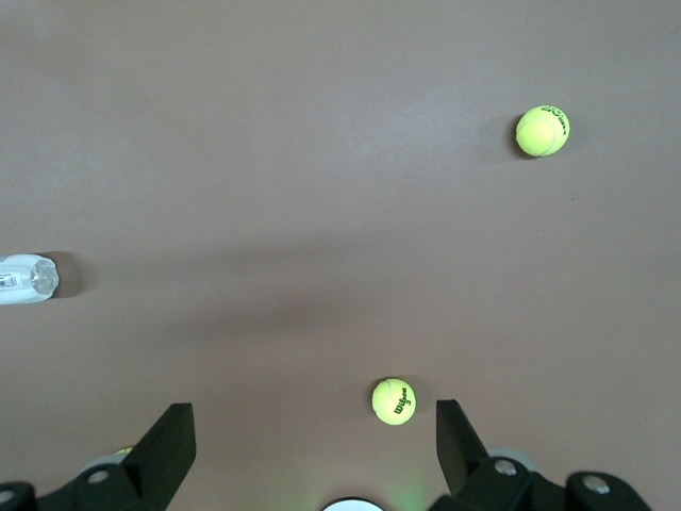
point (100, 170) camera range: 62 cm
depth at point (628, 489): 9 cm
depth reading for point (70, 263): 65 cm
depth to point (583, 204): 61 cm
depth reading for point (358, 389): 68 cm
point (358, 435) camera range: 70 cm
